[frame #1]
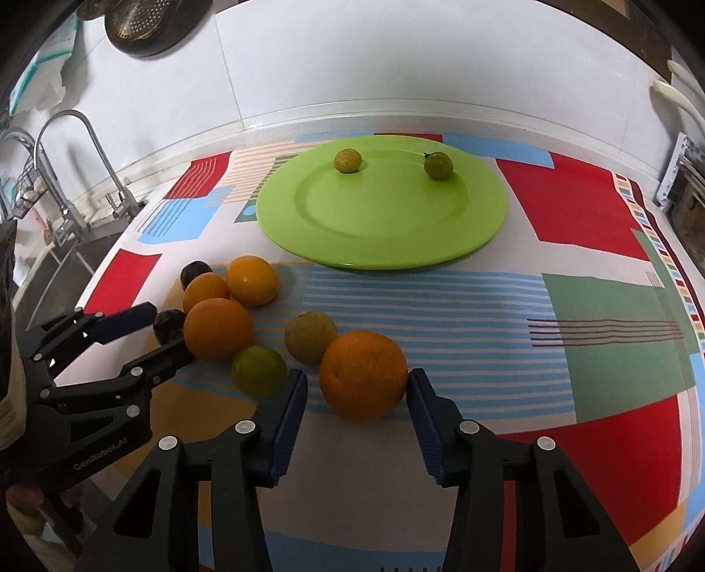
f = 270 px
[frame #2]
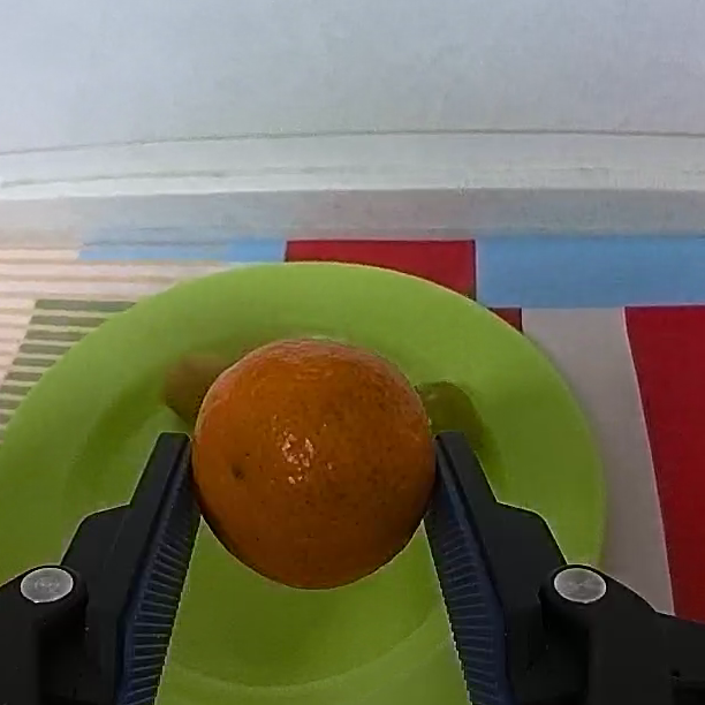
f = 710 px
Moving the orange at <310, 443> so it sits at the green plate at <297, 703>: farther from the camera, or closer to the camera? Farther
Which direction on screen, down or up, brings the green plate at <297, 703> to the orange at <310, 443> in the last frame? Up
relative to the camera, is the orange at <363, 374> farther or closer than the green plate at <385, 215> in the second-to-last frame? Closer
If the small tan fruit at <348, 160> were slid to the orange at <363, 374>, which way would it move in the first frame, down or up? Down
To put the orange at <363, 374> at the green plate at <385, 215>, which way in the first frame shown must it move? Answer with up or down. Up
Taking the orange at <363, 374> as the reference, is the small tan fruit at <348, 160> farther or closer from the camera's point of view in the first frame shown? Farther
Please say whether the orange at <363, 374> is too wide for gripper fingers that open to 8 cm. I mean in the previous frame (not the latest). Nope
